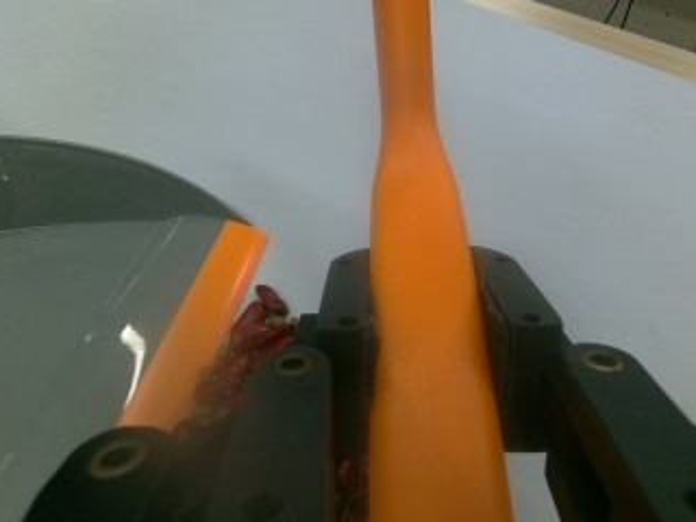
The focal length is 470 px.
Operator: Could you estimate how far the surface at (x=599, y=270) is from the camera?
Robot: 18.2 centimetres.
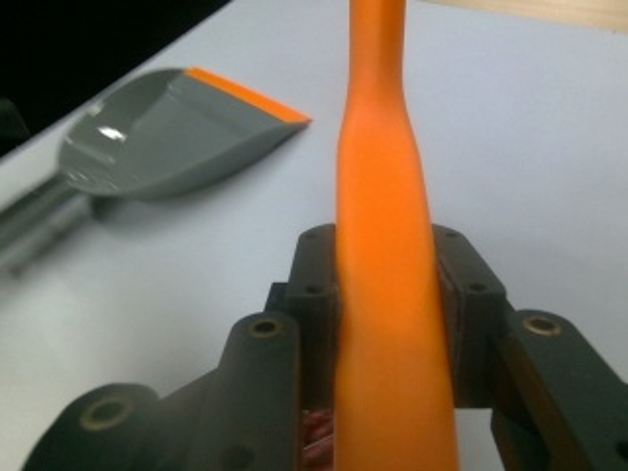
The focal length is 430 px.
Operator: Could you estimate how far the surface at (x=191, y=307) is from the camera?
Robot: 24.2 centimetres.
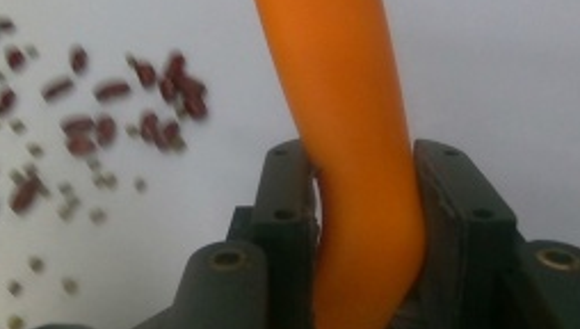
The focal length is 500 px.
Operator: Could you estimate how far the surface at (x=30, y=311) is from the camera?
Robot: 19.0 centimetres.
